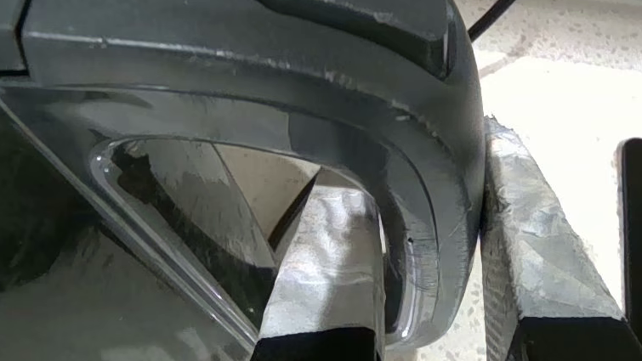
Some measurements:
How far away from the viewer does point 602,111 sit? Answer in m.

Looks like 0.303 metres.

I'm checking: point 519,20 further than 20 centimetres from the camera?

yep

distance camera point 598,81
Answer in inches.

That's 12.2 inches.

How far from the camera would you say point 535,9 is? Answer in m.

It's roughly 0.316 metres from the lens.

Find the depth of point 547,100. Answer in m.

Depth: 0.311 metres.

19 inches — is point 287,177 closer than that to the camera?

yep

